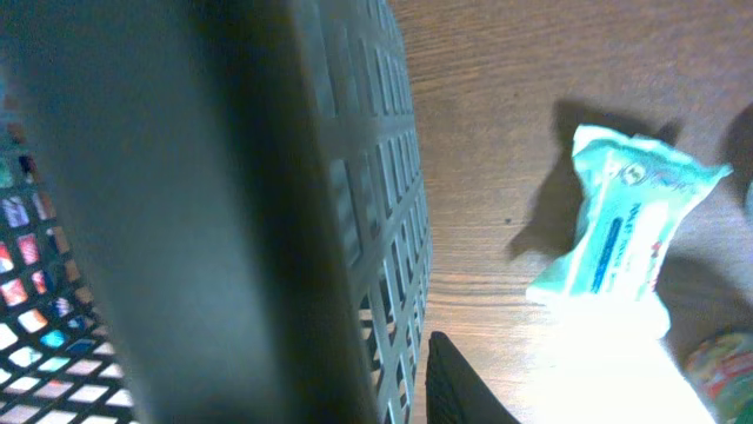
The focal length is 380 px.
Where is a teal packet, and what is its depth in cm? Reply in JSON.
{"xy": [647, 183], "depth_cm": 22.0}
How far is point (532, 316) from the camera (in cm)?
30.3
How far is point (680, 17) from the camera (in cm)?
22.7
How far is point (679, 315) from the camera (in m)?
0.27
